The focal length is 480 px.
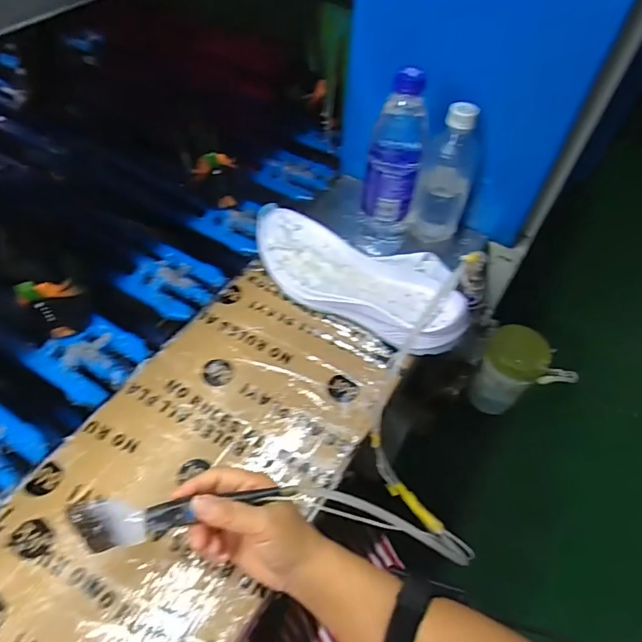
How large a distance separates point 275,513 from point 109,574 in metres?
0.156

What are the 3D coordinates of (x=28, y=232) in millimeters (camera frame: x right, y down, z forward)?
(-378, -114, 626)

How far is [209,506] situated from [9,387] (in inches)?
25.51

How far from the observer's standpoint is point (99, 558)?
0.403 meters

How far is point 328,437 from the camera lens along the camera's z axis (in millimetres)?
477

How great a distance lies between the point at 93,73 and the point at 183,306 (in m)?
0.491

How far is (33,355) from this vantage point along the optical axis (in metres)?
0.570

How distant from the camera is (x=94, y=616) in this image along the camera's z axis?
0.381 metres

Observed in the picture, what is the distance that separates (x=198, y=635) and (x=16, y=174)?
72.5 centimetres

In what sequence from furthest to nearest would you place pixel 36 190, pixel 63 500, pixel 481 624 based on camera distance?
pixel 36 190 > pixel 63 500 > pixel 481 624

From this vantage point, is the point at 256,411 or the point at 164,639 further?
the point at 256,411

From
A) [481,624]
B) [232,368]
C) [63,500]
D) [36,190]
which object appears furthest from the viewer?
[36,190]

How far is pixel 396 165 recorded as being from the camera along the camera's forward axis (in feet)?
1.756

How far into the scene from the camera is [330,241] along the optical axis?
0.609 meters

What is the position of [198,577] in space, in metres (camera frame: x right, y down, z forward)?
(-0.101, 0.213, 0.399)

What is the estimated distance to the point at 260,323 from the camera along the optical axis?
55.6 centimetres

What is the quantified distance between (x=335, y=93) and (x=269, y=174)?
0.539 feet

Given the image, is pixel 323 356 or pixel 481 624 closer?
pixel 481 624

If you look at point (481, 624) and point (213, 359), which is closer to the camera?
point (481, 624)

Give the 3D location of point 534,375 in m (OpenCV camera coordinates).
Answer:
(0.272, 0.069, 0.605)

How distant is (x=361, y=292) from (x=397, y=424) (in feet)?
1.929

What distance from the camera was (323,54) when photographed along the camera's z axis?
0.683 metres

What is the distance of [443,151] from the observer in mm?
574
